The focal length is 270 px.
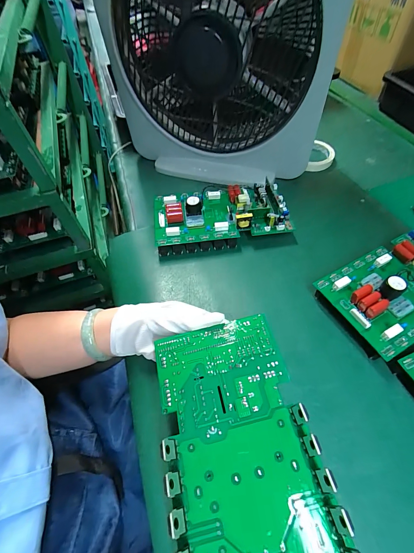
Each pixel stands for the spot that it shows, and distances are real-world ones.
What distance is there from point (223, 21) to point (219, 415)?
0.478 m

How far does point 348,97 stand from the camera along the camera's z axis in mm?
752

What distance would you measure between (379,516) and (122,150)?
72.8 cm

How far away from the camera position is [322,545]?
0.642 ft

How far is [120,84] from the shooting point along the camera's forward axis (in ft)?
1.555

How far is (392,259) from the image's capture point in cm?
39.5

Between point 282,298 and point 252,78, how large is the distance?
344 mm

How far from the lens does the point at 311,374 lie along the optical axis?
1.108 feet

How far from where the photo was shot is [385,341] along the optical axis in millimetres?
327

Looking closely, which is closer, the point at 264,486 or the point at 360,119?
the point at 264,486

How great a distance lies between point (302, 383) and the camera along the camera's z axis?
33.2 cm

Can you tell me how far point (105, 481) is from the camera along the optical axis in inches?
14.06

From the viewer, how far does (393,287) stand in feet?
1.109

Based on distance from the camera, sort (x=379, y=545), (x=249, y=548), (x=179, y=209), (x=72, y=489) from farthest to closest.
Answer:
(x=179, y=209)
(x=72, y=489)
(x=379, y=545)
(x=249, y=548)

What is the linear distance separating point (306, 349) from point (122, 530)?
338 millimetres

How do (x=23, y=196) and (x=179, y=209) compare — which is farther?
(x=179, y=209)

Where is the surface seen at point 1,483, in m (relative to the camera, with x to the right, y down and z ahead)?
(-0.181, 0.182, 0.239)

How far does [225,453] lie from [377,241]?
0.404m

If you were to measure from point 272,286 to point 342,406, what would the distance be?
175mm

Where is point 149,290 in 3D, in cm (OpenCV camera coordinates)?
(-8.9, 2.2, 42.2)

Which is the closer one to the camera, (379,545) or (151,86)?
(379,545)

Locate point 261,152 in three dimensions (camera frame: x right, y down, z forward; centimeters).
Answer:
(10.4, -23.5, 51.4)

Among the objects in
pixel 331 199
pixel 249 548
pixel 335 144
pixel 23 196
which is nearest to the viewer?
pixel 249 548
